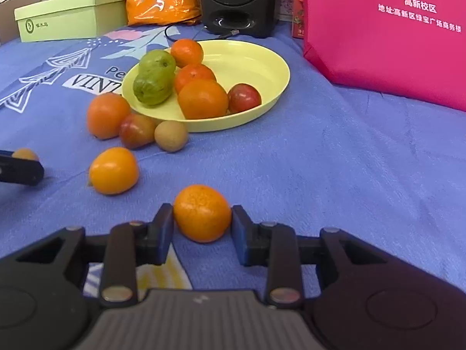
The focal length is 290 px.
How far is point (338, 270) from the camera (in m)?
0.063
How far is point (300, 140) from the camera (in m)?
0.232
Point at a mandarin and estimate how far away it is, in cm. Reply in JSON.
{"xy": [202, 212], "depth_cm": 12.7}
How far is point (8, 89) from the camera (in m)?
0.358
